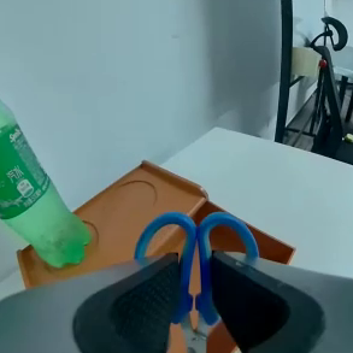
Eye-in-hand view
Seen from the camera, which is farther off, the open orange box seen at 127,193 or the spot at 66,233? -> The open orange box seen at 127,193
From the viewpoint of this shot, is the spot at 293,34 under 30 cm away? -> No
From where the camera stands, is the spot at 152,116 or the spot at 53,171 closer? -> The spot at 53,171
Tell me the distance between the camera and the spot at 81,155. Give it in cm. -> Roughly 47.2 cm
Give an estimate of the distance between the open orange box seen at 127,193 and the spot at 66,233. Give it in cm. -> Roughly 10.9 cm
